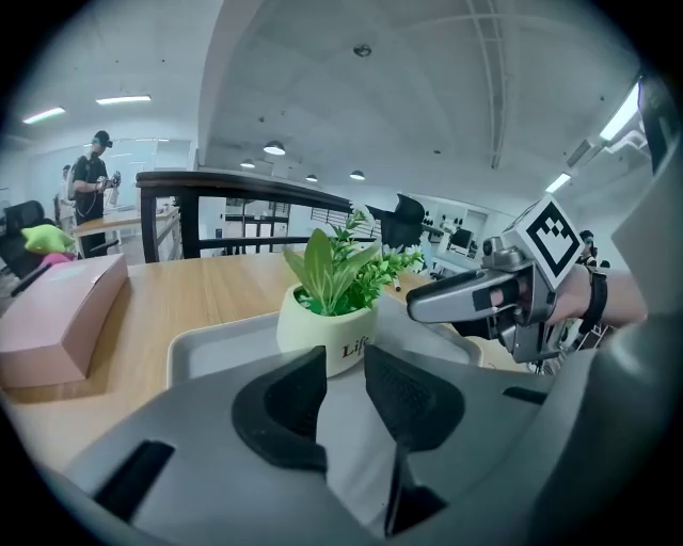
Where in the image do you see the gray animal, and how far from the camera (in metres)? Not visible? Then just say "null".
null
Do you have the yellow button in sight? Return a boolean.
false
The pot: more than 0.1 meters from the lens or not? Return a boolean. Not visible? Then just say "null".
true
